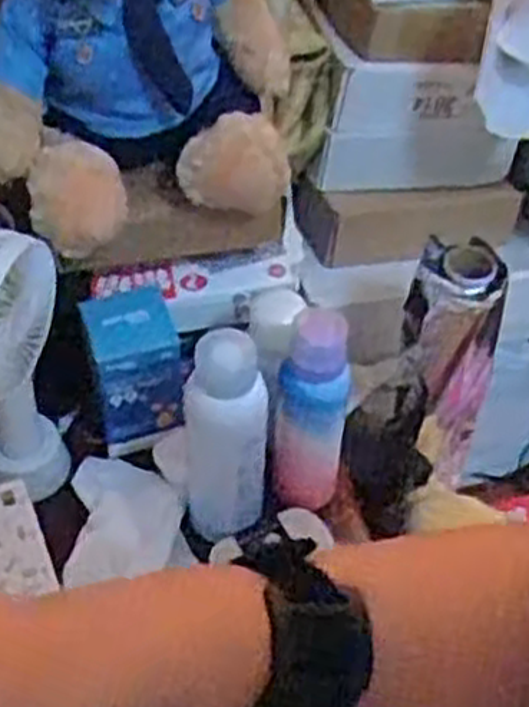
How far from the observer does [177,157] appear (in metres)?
0.67

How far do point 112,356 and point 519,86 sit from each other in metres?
0.35

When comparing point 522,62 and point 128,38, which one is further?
point 522,62

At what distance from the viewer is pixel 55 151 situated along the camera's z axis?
60.9 cm

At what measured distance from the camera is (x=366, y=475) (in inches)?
35.20

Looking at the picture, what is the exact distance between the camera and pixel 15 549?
640mm

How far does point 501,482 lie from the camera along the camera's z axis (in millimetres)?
952

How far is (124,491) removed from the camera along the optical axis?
0.71 metres

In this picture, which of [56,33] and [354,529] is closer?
[56,33]

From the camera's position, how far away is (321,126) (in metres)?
0.81

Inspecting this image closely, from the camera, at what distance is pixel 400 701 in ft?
1.18

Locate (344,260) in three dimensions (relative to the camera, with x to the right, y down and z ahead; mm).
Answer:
(63, -74, 846)

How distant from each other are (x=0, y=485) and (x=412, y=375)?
0.29m

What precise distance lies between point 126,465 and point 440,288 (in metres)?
0.24

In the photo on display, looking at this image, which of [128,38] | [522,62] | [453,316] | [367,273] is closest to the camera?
[128,38]

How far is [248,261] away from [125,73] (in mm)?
172

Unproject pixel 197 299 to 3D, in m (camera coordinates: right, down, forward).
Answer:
(-0.048, -0.038, 0.738)

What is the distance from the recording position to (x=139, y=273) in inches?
28.77

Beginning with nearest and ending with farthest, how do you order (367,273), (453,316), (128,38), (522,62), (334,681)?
(334,681)
(128,38)
(453,316)
(522,62)
(367,273)

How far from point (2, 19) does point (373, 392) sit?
0.41 meters

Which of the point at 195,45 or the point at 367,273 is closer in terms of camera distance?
the point at 195,45

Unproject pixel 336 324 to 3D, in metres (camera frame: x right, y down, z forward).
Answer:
(0.041, -0.017, 0.618)

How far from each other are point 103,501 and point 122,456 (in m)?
0.06
